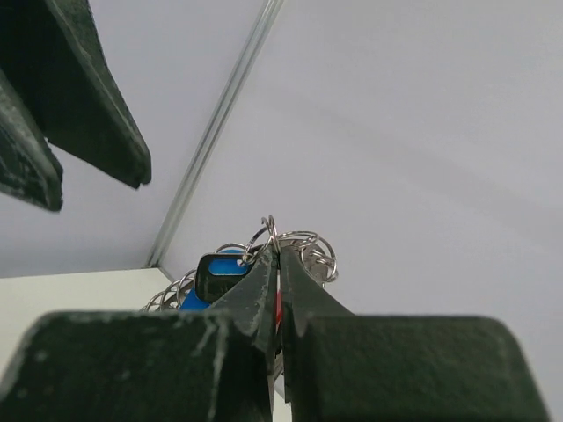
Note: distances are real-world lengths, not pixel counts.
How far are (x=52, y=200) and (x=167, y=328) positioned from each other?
0.080m

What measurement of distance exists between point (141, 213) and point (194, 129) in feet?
0.821

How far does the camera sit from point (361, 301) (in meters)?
0.660

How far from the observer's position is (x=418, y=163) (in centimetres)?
62.8

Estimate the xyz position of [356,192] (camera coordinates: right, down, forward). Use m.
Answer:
(0.147, -0.041, 0.683)

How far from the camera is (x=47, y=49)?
0.122 meters

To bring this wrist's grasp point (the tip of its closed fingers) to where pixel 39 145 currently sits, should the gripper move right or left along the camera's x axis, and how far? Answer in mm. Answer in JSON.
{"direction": "left", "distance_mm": 64}

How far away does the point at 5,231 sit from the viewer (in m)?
0.648

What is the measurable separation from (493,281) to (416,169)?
0.229 metres

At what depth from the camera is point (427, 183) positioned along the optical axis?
0.617m

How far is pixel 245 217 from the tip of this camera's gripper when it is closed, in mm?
674

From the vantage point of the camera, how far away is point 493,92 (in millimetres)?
574

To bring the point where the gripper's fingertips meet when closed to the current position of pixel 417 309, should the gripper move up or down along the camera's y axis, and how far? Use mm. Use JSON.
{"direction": "down", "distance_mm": 155}

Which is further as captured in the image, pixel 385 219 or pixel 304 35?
pixel 304 35

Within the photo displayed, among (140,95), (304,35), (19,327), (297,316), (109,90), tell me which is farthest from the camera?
(304,35)

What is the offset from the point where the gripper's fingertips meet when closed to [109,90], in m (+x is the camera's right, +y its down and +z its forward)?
(-0.057, -0.059, -0.035)

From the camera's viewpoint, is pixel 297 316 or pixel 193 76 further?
pixel 193 76

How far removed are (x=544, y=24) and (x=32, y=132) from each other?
0.724 m

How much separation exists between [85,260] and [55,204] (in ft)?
2.737

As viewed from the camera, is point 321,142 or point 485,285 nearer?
point 485,285

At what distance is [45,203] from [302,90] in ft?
2.401

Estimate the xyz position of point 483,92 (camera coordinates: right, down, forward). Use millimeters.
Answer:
(344, -207, 582)

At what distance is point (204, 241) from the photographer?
0.879 m

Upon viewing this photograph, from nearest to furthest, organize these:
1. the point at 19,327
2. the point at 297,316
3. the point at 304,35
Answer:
the point at 297,316 → the point at 19,327 → the point at 304,35

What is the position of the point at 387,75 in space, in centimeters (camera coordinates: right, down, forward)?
(20.5, -27.2, 66.8)

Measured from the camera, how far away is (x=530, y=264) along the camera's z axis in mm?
531

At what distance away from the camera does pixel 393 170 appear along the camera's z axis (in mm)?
650
